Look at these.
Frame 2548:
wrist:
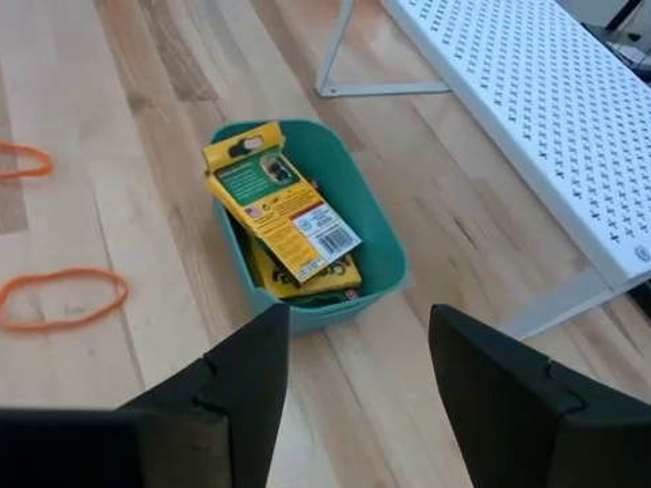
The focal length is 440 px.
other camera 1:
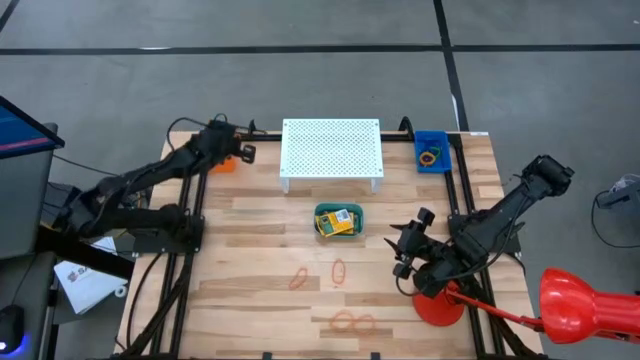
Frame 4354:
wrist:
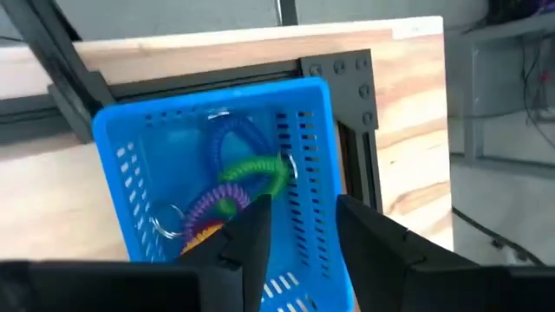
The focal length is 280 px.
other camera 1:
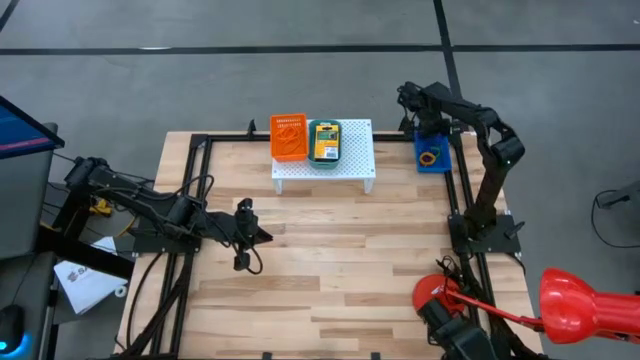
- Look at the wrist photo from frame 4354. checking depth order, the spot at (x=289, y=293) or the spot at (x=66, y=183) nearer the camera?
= spot at (x=66, y=183)
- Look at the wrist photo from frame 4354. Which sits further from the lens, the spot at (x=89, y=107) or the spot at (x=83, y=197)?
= spot at (x=83, y=197)
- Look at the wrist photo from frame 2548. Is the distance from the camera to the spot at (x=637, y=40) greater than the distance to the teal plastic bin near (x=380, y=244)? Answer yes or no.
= yes
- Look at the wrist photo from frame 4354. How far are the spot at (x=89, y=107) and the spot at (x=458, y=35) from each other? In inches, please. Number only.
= 64.8
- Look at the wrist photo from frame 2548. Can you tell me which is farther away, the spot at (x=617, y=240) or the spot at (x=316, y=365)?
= spot at (x=316, y=365)
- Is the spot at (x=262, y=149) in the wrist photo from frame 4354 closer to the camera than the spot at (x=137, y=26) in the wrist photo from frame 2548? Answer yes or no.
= yes
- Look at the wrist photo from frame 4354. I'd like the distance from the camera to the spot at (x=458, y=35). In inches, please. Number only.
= 52.9
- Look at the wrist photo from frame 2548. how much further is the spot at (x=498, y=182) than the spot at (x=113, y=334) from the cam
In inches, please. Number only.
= 8.4
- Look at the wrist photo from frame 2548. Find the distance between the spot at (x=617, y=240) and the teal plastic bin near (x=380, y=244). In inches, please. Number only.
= 5.6
